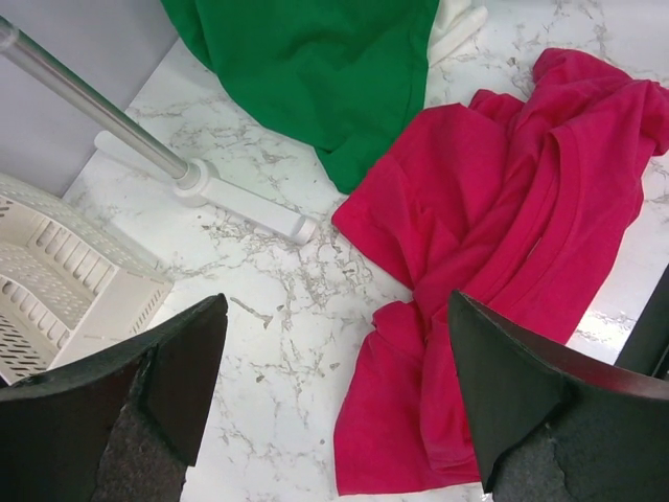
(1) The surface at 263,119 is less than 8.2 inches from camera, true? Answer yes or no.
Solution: no
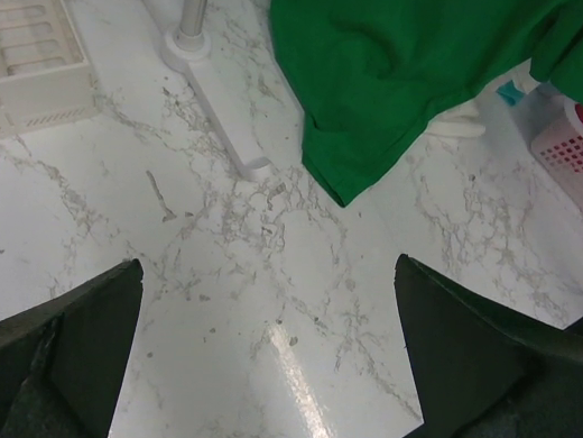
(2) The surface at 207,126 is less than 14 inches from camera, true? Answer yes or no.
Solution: no
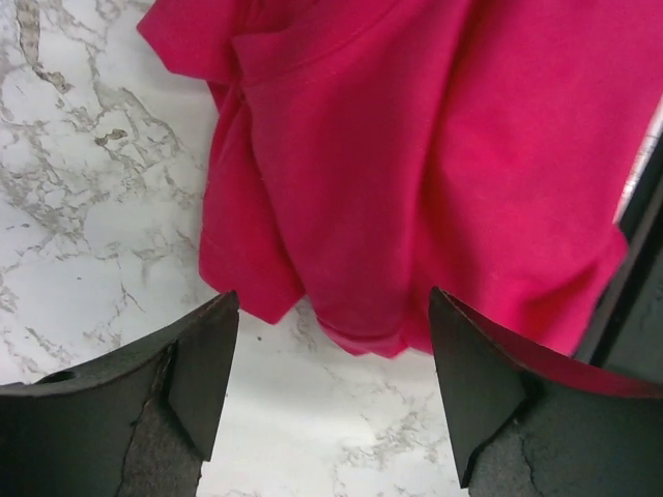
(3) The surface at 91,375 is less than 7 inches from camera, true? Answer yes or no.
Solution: yes
